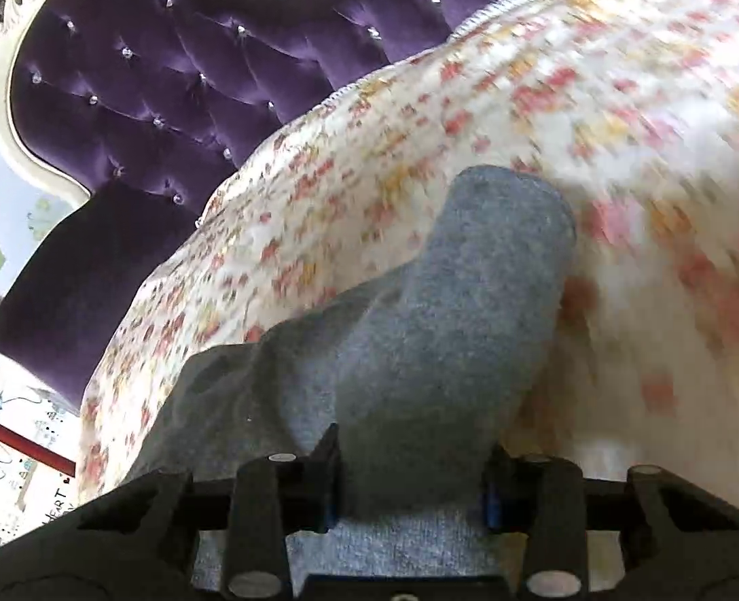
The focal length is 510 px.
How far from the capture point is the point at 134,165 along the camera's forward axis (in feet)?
2.370

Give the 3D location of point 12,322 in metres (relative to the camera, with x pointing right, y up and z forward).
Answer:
(-0.524, -0.026, 0.607)

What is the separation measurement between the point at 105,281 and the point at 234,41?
38.9 cm

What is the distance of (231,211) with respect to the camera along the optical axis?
0.627 metres

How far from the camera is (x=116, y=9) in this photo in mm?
600

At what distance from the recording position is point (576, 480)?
8.2 cm

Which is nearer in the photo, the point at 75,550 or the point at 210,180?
the point at 75,550

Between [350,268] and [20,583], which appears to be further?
[350,268]

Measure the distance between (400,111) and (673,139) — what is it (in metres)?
0.290

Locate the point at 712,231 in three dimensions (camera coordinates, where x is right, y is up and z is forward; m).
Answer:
(0.133, 0.028, 0.164)

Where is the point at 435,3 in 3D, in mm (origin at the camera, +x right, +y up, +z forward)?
(70, 347, 517)

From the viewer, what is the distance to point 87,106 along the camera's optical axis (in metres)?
0.670

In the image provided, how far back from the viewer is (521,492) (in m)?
0.089

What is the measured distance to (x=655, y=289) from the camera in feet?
0.549

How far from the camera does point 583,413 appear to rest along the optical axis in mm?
162

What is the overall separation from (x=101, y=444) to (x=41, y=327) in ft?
0.714

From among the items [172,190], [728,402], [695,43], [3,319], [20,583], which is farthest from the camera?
[172,190]

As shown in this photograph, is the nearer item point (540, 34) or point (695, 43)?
point (695, 43)

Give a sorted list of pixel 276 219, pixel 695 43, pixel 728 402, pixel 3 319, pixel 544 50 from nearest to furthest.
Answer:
pixel 728 402
pixel 695 43
pixel 544 50
pixel 276 219
pixel 3 319

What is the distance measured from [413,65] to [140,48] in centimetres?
43.0

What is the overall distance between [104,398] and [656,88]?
642mm

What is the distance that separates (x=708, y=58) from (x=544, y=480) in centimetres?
28.1

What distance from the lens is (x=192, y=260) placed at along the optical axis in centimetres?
60.6
